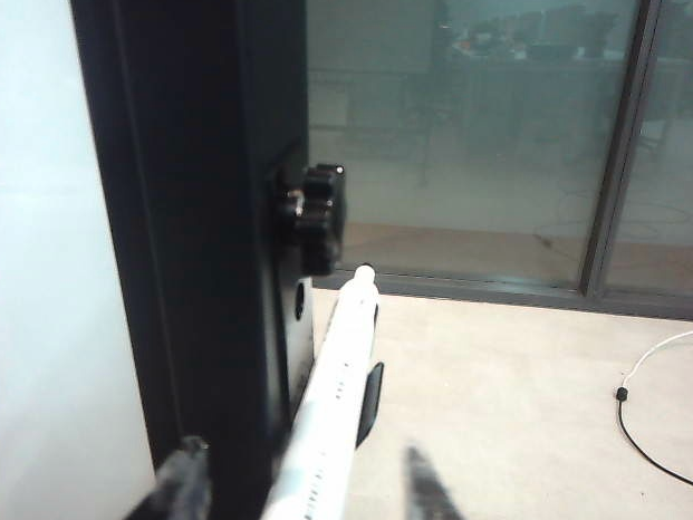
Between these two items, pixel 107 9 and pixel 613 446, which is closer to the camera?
pixel 107 9

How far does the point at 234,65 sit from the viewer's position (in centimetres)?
7.6

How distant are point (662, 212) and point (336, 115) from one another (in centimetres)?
108.6

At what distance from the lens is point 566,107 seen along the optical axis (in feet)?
4.95

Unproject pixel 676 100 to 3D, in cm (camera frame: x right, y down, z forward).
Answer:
(96.2, -46.3, 147.2)

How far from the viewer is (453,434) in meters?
1.26

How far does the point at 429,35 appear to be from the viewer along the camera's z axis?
56.54 inches

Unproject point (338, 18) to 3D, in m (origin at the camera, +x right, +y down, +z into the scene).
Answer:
(-0.022, -0.676, 1.426)

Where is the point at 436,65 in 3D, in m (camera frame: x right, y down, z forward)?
(0.262, -0.564, 1.472)

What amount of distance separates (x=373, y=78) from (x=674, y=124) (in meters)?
0.90

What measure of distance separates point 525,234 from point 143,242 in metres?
1.72

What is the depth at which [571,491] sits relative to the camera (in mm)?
1143

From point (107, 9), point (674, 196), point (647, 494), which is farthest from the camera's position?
point (674, 196)

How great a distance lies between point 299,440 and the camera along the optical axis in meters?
0.10

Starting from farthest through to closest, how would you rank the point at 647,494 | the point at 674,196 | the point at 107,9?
the point at 674,196, the point at 647,494, the point at 107,9

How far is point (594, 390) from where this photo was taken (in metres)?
1.46

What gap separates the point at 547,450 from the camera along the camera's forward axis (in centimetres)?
124.0

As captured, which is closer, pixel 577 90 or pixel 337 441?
pixel 337 441

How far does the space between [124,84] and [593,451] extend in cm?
143.2

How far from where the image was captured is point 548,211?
1654 millimetres

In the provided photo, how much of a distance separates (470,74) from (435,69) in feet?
0.33

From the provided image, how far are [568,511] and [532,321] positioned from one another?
0.77 m

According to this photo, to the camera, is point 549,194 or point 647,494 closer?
point 647,494
